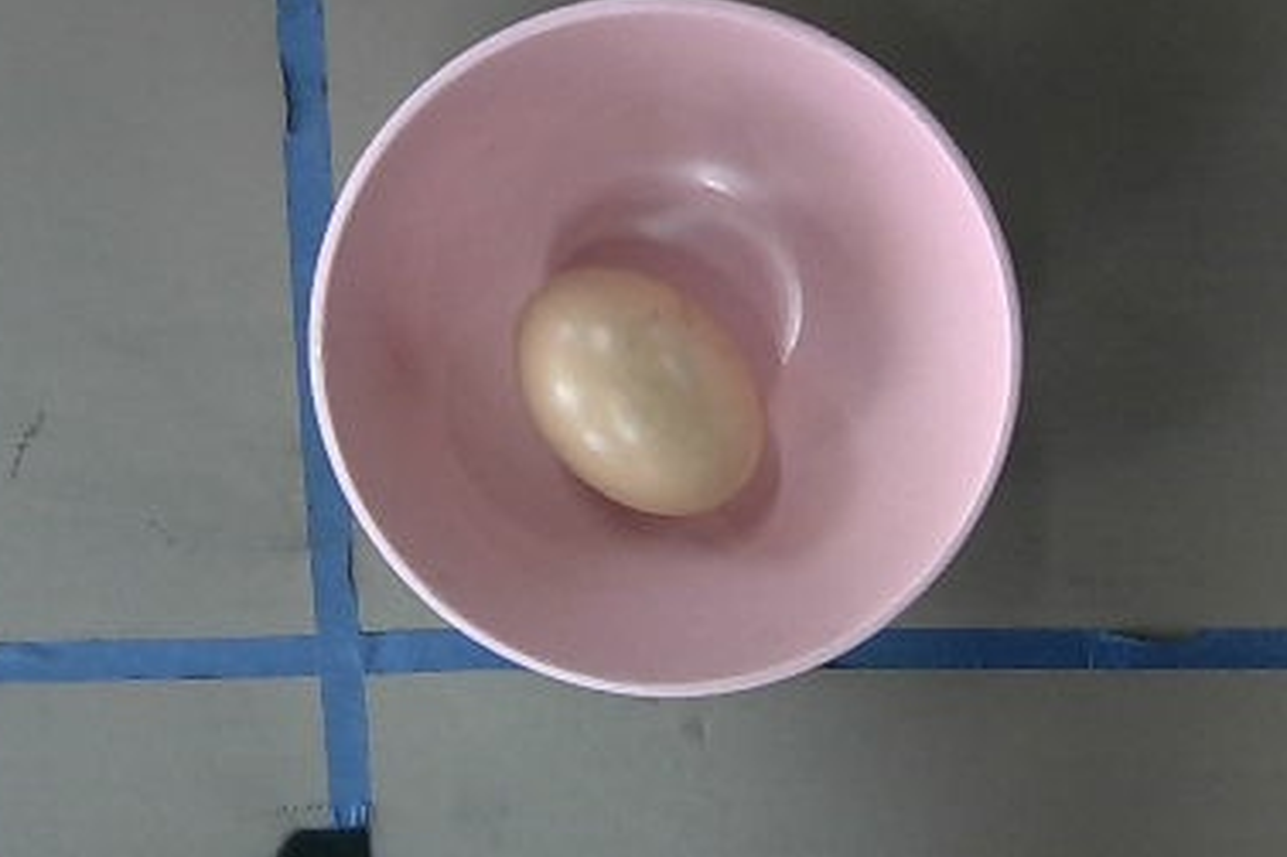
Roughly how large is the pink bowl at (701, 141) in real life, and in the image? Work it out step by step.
Actual size ≈ 13.4 cm
Edges: (509, 33), (824, 662)
Size in pixels = √((824 - 509)² + (662 - 33)²) = 703 px
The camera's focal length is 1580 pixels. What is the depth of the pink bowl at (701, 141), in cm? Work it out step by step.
Distance = focal length · actual size / size in pixels = 1580 · 13.4 / 703 = 30.1 cm
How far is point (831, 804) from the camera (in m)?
0.37
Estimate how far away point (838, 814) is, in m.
0.37
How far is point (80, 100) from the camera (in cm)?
34.9
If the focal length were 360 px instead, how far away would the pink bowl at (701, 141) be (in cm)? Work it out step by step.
Distance = focal length · actual size / size in pixels = 360 · 13.4 / 703 = 6.9 cm
